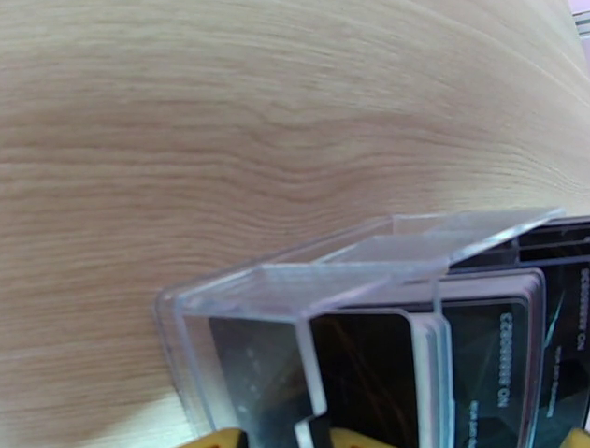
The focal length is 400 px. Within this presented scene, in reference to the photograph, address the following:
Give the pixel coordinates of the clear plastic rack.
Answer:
(323,270)

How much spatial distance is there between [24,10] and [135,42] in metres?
0.04

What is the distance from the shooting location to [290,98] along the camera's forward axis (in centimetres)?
12.4

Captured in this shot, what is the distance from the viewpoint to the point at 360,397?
82mm

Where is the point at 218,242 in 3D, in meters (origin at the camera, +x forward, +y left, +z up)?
(0.110, 0.022, -0.005)

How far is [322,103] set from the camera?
0.429 ft

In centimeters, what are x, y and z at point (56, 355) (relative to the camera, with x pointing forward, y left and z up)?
(8.4, 6.2, -3.3)

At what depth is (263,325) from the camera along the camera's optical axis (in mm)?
90

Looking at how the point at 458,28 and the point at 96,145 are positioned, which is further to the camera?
the point at 458,28

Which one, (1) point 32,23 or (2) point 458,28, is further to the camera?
(2) point 458,28

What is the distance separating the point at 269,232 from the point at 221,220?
0.02 metres

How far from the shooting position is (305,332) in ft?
0.28

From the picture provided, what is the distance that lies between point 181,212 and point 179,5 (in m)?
0.07

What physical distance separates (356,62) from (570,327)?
119mm

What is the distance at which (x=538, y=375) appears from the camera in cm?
8.8

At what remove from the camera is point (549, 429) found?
0.10 metres

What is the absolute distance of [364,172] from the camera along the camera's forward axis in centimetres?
14.0

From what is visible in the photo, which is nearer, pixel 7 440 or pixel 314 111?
pixel 7 440
